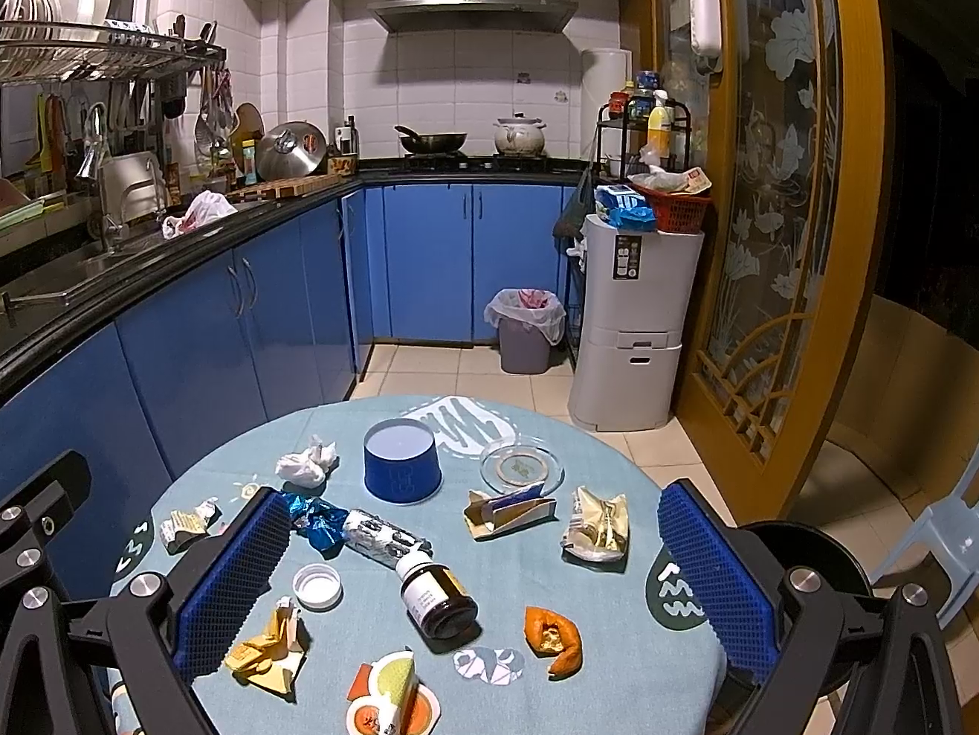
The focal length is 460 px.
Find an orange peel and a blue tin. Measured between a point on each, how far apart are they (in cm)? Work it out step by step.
Orange peel: at (549, 634), depth: about 28.3 cm
Blue tin: at (401, 447), depth: about 42.7 cm
Offset across the image: about 16.9 cm
Depth offset = 42.7 - 28.3 = 14.4 cm
Straight-line distance = sqrt(offset across the image^2 + depth offset^2) = sqrt(16.9^2 + 14.4^2) = 22.2 cm
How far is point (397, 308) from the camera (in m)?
2.004
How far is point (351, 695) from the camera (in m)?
0.221
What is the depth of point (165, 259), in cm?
60.3
